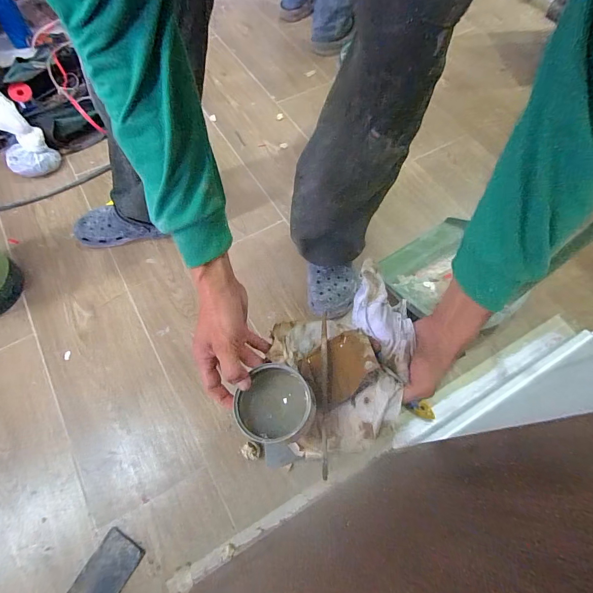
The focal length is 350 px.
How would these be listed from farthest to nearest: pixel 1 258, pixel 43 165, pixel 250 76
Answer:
pixel 250 76 > pixel 43 165 > pixel 1 258

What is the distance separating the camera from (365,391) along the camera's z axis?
0.41 meters

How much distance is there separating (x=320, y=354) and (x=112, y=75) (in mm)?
349

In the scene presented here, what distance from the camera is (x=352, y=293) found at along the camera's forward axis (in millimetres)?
753

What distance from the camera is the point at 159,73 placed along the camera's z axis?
28.4 centimetres

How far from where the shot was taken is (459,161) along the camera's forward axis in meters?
1.03

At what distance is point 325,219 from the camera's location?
2.035 feet

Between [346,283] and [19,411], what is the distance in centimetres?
70.1

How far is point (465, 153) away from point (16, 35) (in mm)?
1354

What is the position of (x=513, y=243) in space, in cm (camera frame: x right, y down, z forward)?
(18.6, -4.5, 31.5)

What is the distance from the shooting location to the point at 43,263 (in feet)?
2.59

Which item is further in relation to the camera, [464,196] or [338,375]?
[464,196]

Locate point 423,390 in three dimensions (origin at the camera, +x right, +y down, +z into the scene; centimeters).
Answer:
(14.3, 10.7, 39.9)

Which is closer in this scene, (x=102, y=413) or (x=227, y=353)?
(x=227, y=353)

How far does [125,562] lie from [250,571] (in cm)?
20.3

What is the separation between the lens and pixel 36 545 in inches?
21.08

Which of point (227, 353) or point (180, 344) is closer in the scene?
point (227, 353)

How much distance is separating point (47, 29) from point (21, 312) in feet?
2.89

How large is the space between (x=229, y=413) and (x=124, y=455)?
8.07 inches

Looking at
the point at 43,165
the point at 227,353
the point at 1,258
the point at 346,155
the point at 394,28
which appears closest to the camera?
the point at 227,353

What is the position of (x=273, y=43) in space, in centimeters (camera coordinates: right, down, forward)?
(-8.2, -86.0, 121.6)

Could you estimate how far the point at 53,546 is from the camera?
538 mm

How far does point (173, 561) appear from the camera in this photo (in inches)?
21.23
